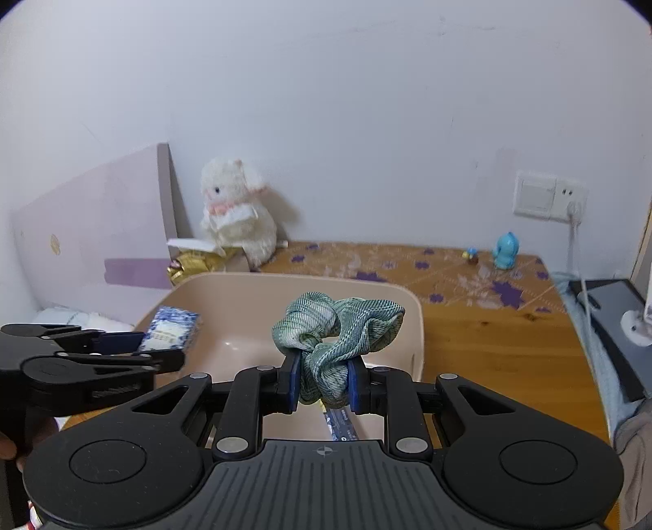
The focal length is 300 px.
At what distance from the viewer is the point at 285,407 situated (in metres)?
0.093

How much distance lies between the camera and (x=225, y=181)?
54.4 cm

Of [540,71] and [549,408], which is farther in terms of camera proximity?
[540,71]

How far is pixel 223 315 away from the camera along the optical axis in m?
0.404

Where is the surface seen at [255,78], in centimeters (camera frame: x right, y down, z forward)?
(-14.2, -42.4, 50.0)

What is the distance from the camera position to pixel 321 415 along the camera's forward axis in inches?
12.43

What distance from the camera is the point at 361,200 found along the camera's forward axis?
60.3 cm

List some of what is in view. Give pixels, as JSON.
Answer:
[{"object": "bin", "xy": [407, 301]}, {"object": "green checked scrunchie", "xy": [338, 330]}]

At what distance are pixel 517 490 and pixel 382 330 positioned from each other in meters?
0.092

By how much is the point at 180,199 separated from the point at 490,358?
0.775 m

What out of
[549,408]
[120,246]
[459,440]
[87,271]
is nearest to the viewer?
[459,440]

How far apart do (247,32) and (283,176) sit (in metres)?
0.339

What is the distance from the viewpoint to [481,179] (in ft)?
1.655

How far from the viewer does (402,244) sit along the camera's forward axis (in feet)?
2.064

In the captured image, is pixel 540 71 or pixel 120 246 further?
pixel 120 246

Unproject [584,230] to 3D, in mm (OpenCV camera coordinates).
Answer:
(564, -123, 475)

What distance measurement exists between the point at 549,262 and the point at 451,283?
29.0 cm

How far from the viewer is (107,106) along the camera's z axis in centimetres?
59.5
